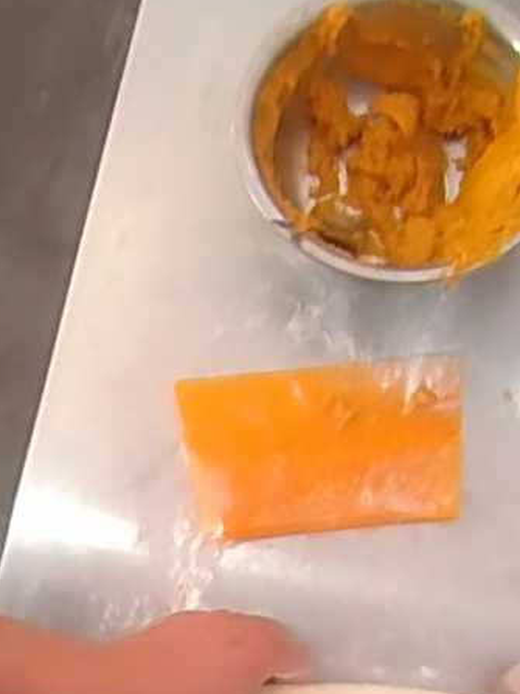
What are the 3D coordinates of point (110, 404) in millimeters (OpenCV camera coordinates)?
(-102, 42, 650)

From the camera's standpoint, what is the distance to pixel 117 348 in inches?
26.18

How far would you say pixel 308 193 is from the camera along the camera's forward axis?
0.684 metres

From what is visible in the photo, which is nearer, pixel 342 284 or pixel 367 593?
pixel 367 593

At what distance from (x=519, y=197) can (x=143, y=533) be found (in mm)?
329

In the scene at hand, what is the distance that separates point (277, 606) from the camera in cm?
58.1

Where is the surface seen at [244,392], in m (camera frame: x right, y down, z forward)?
(-0.009, 0.032, 0.622)

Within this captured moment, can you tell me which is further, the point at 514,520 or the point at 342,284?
the point at 342,284

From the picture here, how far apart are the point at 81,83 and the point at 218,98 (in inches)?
46.17

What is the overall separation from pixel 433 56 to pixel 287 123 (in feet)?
0.363

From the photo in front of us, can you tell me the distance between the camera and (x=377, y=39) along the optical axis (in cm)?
65.2

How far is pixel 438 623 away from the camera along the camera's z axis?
56.8 cm

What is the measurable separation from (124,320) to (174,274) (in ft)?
0.162

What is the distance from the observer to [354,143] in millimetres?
675

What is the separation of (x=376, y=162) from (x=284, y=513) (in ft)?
0.830

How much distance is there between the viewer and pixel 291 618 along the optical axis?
577mm

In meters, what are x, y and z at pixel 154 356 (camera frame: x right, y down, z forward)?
(-0.073, 0.009, 0.659)

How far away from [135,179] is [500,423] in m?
0.323

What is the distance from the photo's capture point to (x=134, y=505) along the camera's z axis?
2.030 feet

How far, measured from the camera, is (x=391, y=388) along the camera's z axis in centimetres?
61.7

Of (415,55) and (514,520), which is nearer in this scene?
(514,520)
